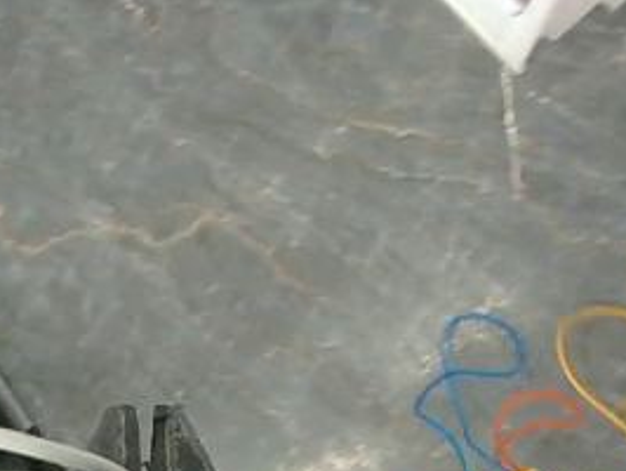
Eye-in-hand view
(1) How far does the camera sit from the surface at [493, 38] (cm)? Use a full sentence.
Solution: From where the picture was taken, the surface at [493, 38] is about 46.1 cm away.
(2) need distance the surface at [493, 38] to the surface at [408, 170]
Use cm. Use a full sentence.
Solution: The Euclidean distance from the surface at [493, 38] to the surface at [408, 170] measures 7.7 cm.
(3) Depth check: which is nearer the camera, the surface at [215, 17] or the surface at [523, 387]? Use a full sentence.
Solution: Of the surface at [215, 17] and the surface at [523, 387], the shallower in depth is the surface at [523, 387].
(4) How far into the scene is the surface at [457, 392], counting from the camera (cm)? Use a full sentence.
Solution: From the viewpoint of this photo, the surface at [457, 392] is 46.2 cm away.
